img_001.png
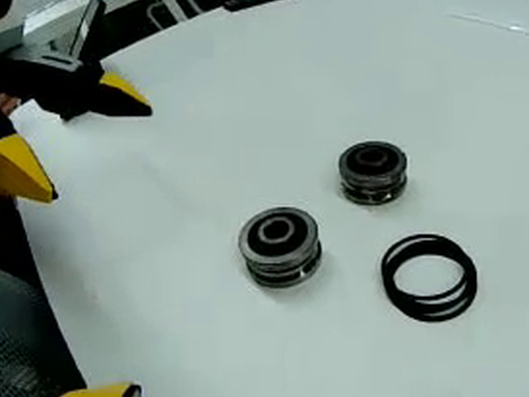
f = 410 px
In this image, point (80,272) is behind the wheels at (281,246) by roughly 4.6 cm.
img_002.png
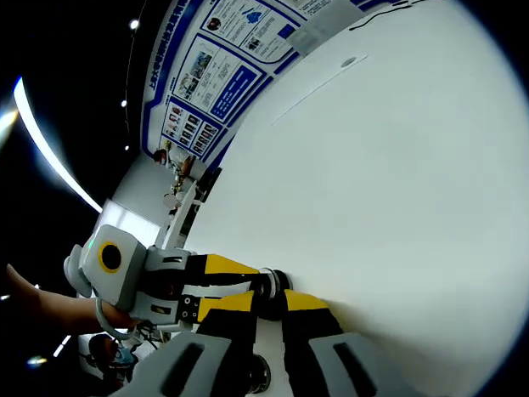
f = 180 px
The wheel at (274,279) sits 12.2 cm from the camera.
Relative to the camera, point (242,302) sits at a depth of 8.5 cm.
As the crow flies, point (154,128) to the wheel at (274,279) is 397.8 cm.
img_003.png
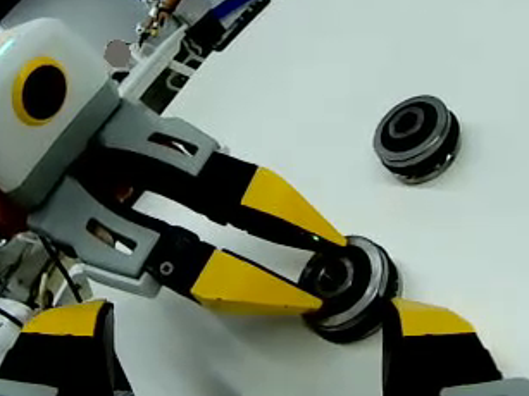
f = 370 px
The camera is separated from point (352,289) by 13.3 cm.
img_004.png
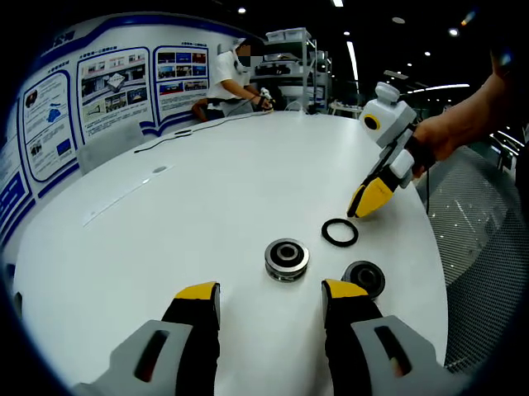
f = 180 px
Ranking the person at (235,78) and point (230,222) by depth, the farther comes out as the person at (235,78).
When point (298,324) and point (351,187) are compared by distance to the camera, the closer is point (298,324).
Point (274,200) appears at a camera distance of 26.4 cm.
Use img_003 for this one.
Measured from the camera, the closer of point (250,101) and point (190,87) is point (250,101).
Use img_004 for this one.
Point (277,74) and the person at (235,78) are 101.3 cm apart.
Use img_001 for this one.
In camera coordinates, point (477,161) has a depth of 24.6 cm.
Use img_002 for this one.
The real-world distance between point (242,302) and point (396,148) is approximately 15.2 cm.
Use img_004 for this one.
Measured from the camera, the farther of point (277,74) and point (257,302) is point (277,74).
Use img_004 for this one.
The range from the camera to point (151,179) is 35.0 cm.
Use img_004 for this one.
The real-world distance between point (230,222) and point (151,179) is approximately 27.5 cm.
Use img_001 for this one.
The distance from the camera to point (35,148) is 42.5 cm.
